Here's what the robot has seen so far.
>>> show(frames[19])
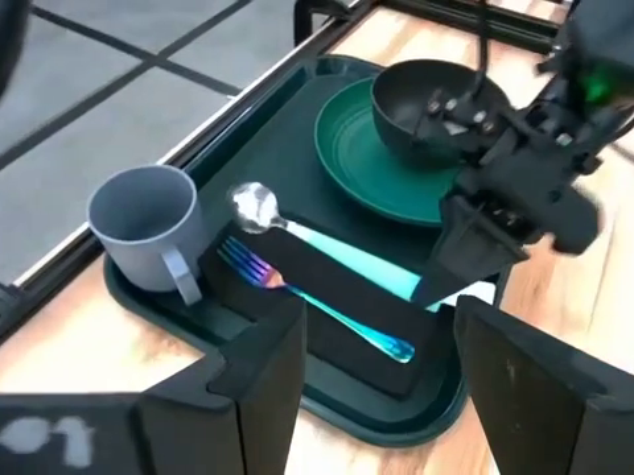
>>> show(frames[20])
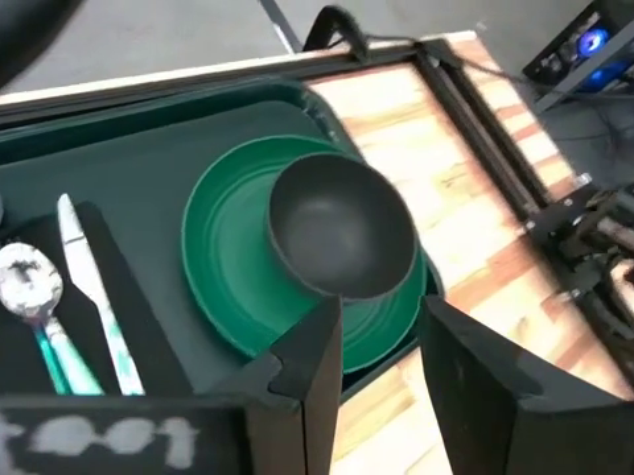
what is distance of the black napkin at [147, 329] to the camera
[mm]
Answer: 384mm
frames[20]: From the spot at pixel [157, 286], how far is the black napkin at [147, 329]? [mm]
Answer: 40mm
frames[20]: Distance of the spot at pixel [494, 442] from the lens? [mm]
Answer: 64mm
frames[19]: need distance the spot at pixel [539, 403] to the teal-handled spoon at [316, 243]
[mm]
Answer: 380mm
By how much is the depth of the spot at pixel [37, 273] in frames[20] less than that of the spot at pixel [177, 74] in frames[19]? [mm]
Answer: 1839mm
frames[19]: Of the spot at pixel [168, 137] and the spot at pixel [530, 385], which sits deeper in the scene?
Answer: the spot at pixel [168, 137]
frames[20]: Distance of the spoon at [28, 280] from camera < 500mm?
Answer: yes
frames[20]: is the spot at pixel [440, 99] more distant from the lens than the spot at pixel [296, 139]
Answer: yes
